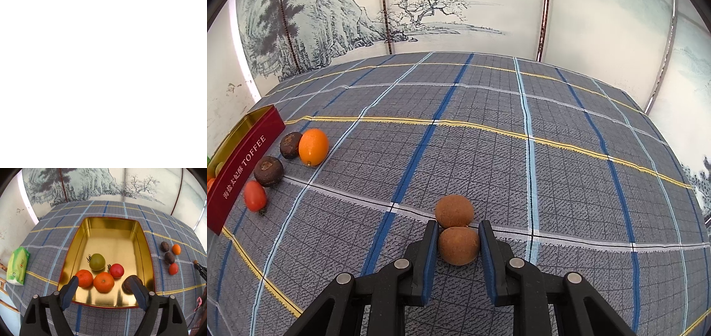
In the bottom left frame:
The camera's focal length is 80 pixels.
Q1. Which lies at the greater depth: the green tomato at column 97, row 262 or the gold tin at column 114, row 223?
A1. the gold tin

Q2. how wide the green tomato at column 97, row 262 is? Report lengths in m.
A2. approx. 0.036 m

Q3. If you measured straight from the gold tin at column 114, row 223 to the green tomato at column 97, row 262 with a ruler, what would you get? Report lengths in m.
A3. approx. 0.151 m

